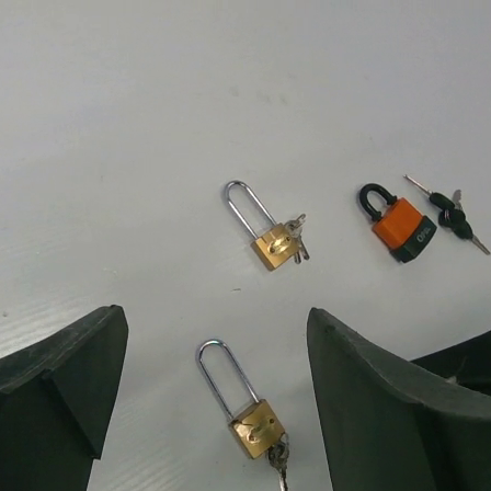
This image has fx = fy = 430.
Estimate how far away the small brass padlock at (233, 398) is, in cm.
29.9
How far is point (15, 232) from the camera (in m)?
0.27
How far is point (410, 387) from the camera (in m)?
0.08
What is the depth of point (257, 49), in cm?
38.2
